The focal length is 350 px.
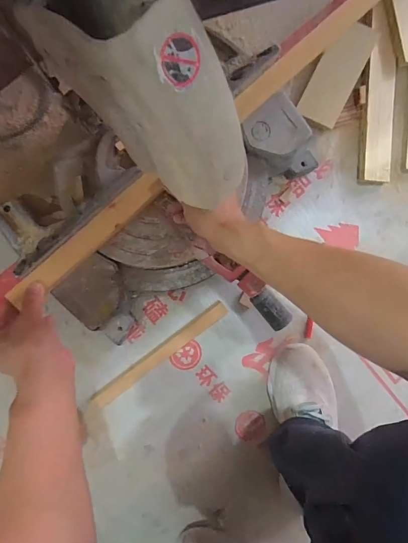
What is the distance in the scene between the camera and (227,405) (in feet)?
1.93

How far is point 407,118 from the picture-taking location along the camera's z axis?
0.58m

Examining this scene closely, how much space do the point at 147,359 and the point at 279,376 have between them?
0.22m

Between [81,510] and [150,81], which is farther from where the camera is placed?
[81,510]

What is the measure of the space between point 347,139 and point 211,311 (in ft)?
1.21

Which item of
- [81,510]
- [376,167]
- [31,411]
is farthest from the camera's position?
[376,167]

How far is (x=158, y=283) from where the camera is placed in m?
0.52

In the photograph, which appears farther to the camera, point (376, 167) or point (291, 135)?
point (376, 167)

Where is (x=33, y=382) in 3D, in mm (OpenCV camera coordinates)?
(-167, 109, 341)

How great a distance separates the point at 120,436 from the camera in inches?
22.59

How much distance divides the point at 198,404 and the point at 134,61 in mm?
538

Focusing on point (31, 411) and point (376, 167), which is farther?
point (376, 167)

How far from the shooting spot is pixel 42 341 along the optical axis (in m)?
0.38

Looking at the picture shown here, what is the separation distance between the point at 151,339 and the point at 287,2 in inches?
22.69

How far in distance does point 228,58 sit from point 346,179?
268 millimetres

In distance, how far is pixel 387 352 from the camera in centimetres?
28.2

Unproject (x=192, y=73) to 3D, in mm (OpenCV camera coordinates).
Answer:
(-5, -89, 156)

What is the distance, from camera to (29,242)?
0.49 metres

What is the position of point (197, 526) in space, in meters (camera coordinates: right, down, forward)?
(-0.010, 0.421, 0.573)

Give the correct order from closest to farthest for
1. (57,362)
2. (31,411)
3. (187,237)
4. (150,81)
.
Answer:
(150,81)
(31,411)
(57,362)
(187,237)

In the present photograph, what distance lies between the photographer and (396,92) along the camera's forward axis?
22.45 inches

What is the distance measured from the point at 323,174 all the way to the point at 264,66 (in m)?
0.20

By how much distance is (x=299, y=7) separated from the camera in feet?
1.80
